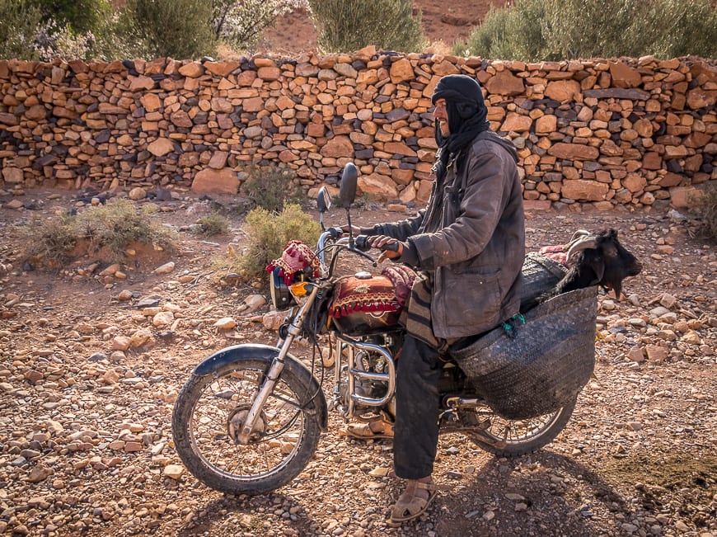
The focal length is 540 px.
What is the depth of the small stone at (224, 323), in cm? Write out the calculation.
Endpoints: (214, 324), (236, 324)
Real size ≈ 19.1 cm
Size in the image = 236 - 214 = 22 px
Depth = focal length × real size / size in the image = 540 × 19.1 / 22 = 468.8 cm
